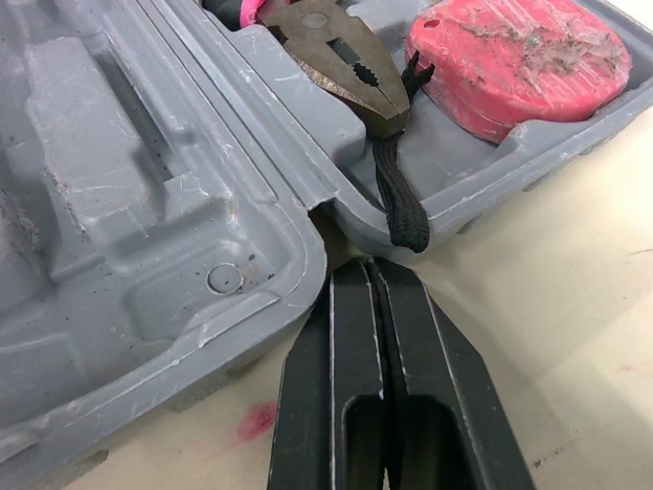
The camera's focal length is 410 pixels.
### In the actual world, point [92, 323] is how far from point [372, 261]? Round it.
Around 2 in, point to point.

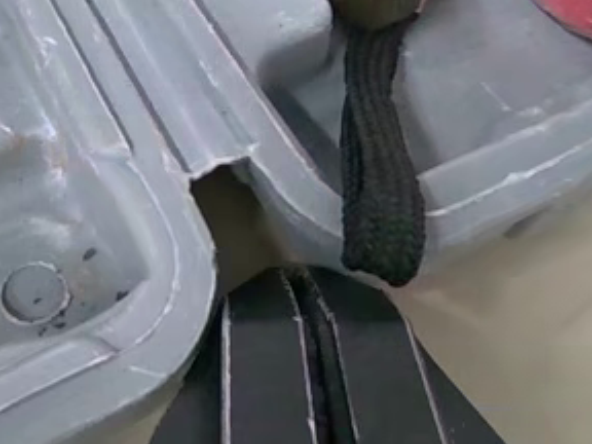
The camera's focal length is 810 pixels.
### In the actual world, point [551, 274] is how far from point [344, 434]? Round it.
Around 2 in, point to point.

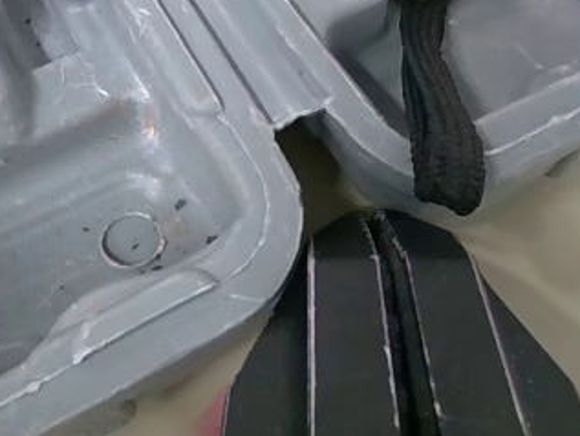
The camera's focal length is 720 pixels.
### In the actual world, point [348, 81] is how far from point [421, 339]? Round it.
Around 1 in, point to point.

